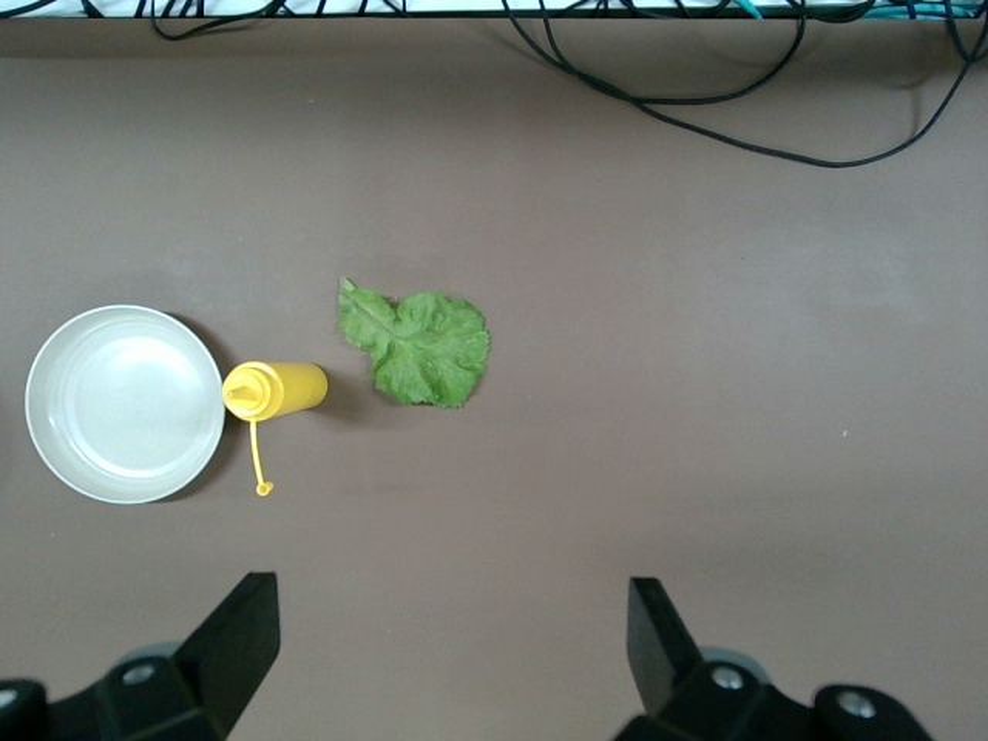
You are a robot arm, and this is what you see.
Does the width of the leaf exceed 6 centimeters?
yes
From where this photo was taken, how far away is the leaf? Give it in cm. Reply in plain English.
59.9 centimeters from the camera.
